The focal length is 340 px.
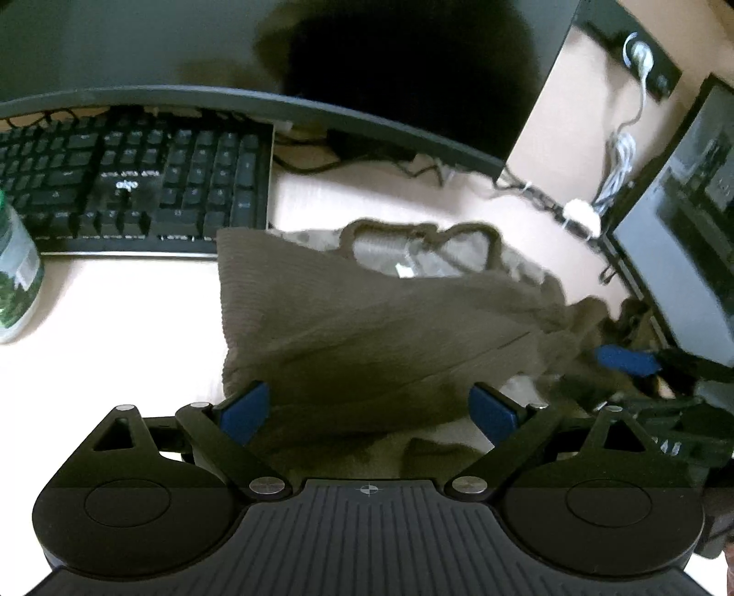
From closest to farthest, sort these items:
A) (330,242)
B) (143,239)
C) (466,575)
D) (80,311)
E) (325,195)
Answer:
(466,575) → (80,311) → (143,239) → (330,242) → (325,195)

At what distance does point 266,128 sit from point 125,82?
0.131 metres

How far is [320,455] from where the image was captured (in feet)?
0.524

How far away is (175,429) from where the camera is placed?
0.262 ft

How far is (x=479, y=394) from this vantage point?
12.2 centimetres

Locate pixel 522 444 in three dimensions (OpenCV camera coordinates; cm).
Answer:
(3.7, 3.6, 7.2)

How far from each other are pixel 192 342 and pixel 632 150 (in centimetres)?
64.9

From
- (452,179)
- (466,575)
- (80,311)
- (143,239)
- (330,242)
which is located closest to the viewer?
(466,575)

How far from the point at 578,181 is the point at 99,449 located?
0.661 metres

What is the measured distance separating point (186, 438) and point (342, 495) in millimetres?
50

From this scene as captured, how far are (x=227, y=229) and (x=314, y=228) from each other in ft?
0.324

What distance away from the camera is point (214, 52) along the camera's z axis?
0.549 feet

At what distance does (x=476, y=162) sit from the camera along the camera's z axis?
0.254m

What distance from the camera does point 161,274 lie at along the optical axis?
0.198 m

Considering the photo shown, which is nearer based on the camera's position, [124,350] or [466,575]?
[466,575]

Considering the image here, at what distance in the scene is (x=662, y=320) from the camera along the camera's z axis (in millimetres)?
376

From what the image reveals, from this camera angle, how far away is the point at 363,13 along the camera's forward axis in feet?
0.546

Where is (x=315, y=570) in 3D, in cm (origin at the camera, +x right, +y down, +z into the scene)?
(-0.8, 4.0, 3.8)

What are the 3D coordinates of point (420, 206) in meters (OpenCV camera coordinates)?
(0.053, -0.097, 0.363)

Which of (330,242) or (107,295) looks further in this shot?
(330,242)

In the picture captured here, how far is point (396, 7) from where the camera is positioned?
16.4cm

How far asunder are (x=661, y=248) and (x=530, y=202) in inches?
9.33

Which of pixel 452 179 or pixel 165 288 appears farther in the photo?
pixel 452 179
